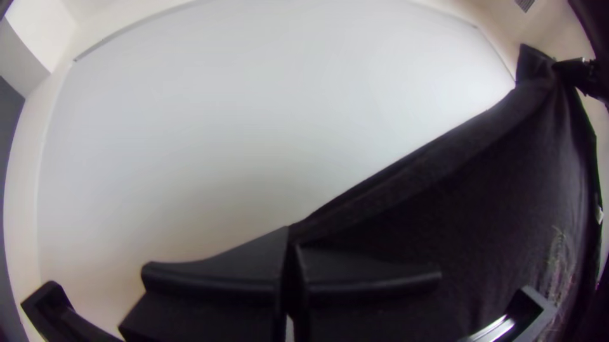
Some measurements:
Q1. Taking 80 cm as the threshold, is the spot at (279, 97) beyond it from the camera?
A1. nope

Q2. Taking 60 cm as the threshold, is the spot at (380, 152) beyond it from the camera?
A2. nope

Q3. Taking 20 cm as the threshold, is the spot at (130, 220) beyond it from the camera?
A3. yep

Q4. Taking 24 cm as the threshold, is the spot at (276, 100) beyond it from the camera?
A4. yep

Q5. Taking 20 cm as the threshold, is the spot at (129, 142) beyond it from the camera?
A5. yep

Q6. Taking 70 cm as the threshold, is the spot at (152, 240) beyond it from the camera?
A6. nope

